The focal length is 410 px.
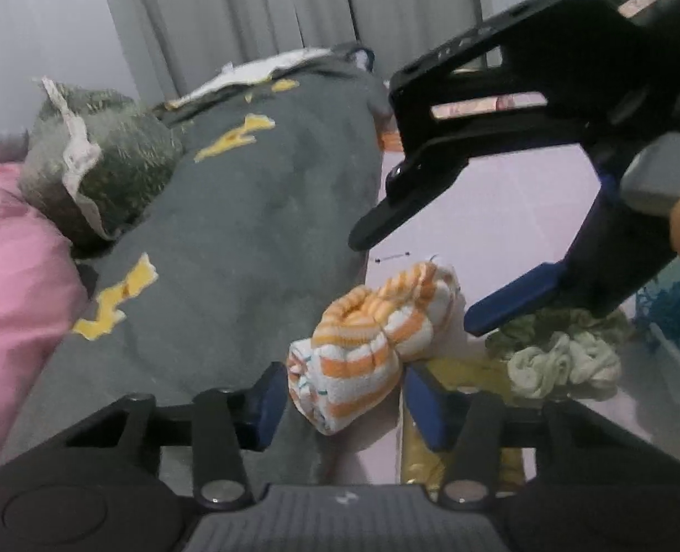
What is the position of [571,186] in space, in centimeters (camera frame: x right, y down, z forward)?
(22.5, -8.7, 34.9)

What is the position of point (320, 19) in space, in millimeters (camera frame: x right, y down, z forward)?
(-117, -1467, 2028)

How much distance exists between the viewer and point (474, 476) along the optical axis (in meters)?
0.063

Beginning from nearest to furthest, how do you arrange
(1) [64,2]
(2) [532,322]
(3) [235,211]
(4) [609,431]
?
(4) [609,431]
(2) [532,322]
(3) [235,211]
(1) [64,2]

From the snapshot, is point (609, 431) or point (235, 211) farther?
point (235, 211)

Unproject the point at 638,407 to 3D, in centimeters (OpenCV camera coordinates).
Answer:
(16.0, 7.1, 17.1)

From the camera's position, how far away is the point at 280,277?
9.59 inches

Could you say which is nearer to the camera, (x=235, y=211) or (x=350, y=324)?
(x=350, y=324)

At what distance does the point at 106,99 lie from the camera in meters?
0.549

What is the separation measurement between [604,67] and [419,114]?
0.064 metres

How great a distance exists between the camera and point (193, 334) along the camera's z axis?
7.96 inches

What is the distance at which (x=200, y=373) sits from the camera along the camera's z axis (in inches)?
7.33

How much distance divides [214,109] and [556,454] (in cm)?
73.8

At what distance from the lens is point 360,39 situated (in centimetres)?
208.6

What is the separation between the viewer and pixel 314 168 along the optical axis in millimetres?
340

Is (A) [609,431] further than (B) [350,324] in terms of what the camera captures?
No

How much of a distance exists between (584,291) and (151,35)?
2.895 meters

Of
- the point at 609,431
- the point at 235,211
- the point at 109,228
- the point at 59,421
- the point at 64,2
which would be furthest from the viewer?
the point at 64,2

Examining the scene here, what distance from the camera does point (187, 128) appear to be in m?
0.645

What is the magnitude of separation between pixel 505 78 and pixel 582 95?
0.99 inches

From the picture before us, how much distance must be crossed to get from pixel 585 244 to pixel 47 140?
1.981 feet

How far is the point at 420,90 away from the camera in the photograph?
12.1cm

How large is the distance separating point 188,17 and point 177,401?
269.8cm
